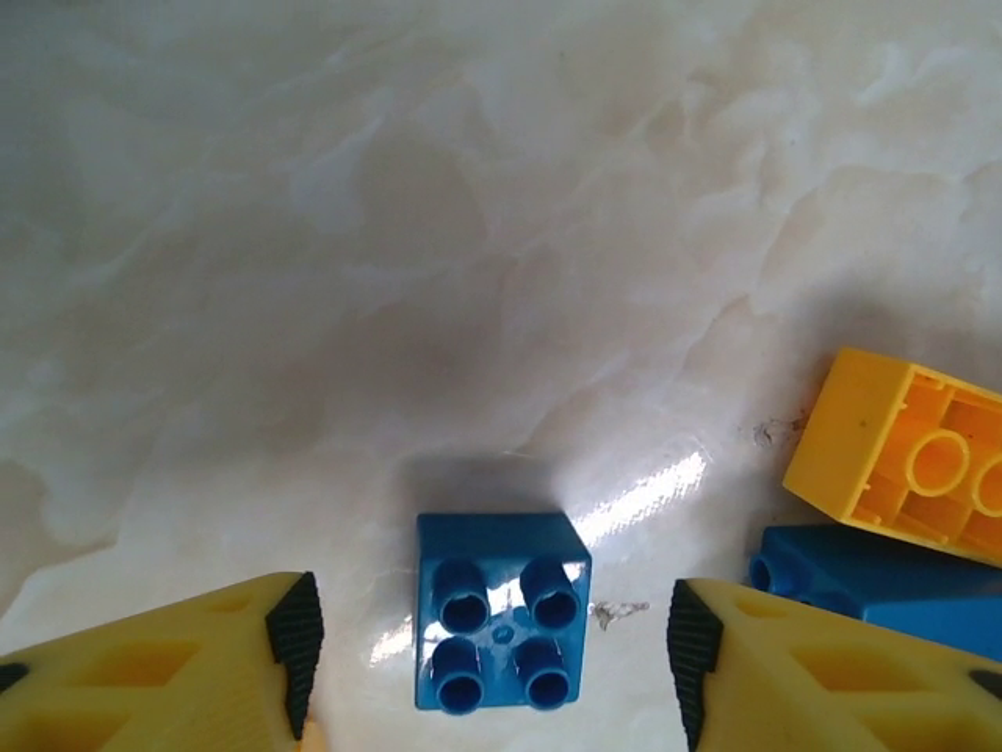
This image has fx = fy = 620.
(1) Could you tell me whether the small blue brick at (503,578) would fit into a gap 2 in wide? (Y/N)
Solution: Y
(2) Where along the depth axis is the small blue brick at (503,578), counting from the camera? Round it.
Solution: 4 in
